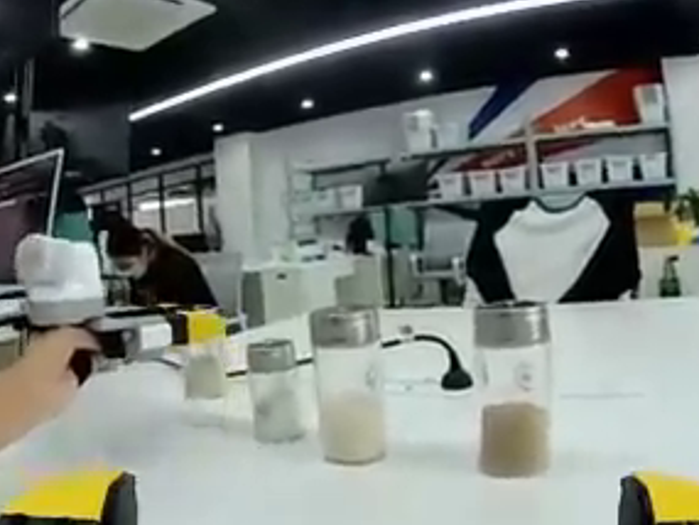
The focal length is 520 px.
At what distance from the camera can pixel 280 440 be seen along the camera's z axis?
1.473 ft

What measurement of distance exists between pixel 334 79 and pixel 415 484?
5524 millimetres

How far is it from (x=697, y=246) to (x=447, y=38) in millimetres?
3184

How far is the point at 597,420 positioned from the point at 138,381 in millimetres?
604

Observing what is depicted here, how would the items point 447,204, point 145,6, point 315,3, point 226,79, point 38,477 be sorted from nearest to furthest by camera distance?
point 38,477 < point 145,6 < point 315,3 < point 226,79 < point 447,204

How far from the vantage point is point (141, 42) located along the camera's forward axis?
11.066 feet

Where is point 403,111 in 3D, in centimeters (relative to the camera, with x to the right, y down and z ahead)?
(59.3, -168.4, 558.7)

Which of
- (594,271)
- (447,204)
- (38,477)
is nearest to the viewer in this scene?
(38,477)

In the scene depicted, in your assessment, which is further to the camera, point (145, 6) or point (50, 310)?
point (145, 6)

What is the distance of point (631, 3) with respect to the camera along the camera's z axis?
12.093 ft

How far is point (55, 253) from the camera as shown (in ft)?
1.172

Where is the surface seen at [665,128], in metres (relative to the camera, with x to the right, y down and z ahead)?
(2.995, -1.266, 4.139)

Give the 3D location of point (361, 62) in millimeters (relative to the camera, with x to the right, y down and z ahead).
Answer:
(112, -2066, 5076)

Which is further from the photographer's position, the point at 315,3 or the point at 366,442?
the point at 315,3

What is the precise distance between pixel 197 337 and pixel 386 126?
17.885 ft

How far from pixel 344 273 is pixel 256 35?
222.6 cm

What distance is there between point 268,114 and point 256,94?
0.919 ft

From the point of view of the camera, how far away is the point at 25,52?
622 mm

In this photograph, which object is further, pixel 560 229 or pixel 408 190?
pixel 408 190

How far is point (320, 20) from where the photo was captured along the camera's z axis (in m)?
4.050

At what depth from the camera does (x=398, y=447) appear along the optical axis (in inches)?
16.43

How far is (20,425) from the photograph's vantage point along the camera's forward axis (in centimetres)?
32.9

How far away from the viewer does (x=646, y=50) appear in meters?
4.280
